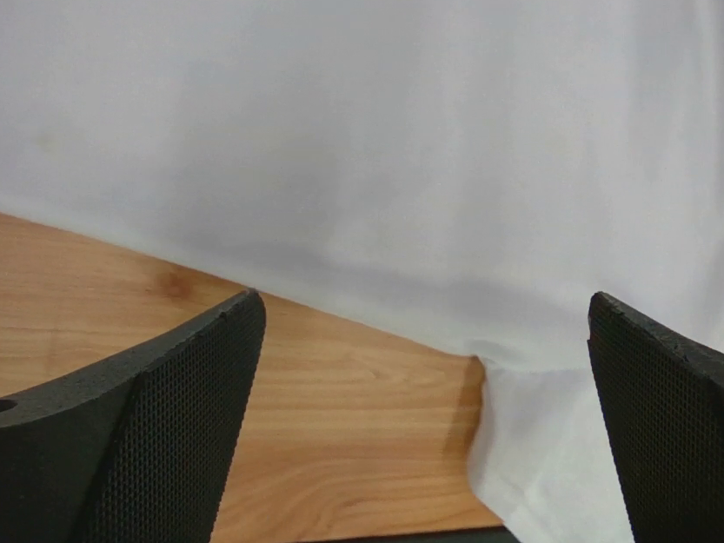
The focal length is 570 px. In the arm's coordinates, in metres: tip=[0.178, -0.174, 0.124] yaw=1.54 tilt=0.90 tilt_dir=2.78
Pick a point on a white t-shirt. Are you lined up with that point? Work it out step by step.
White t-shirt: pixel (386, 113)
Where the gripper would land if it went straight down: (328, 266)
Error right in the picture ≈ 0.027 m
Error up in the picture ≈ 0.072 m
Picture right, in the arm's axes = (cos(yaw), sin(yaw)) = (cos(1.54), sin(1.54)) = (0.031, 1.000)
Picture up, in the arm's axes = (-sin(yaw), cos(yaw)) = (-1.000, 0.031)
Move = error right × picture right + error up × picture up = 0.027 × (0.031, 1.000) + 0.072 × (-1.000, 0.031) = (-0.071, 0.029) m
Goal = tip + move = (0.178, -0.174) + (-0.071, 0.029) = (0.107, -0.145) m
Distance to move = √((-0.071)² + 0.029²) = 0.077 m
Lined up (within 0.02 m)? 0.077 ≥ 0.02, so no
